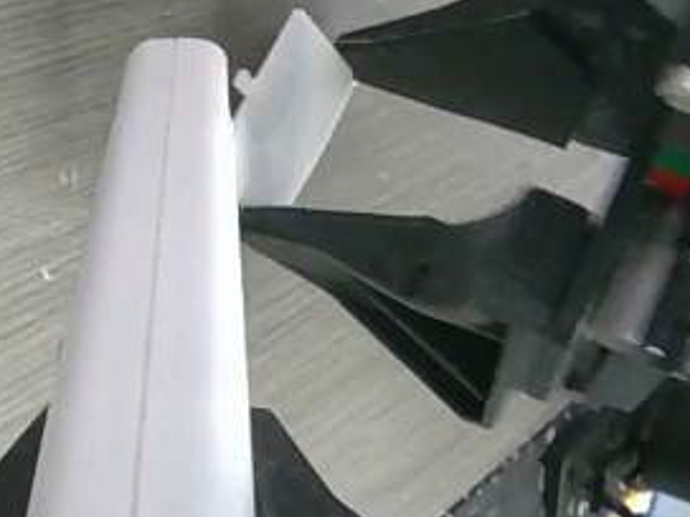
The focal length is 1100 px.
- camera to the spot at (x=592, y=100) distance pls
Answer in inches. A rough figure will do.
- around 10 in
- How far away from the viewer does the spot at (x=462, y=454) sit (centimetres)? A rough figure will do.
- around 45 cm
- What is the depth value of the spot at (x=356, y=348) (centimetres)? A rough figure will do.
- around 36 cm
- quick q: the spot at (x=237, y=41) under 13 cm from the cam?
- no
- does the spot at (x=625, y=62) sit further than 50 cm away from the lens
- no
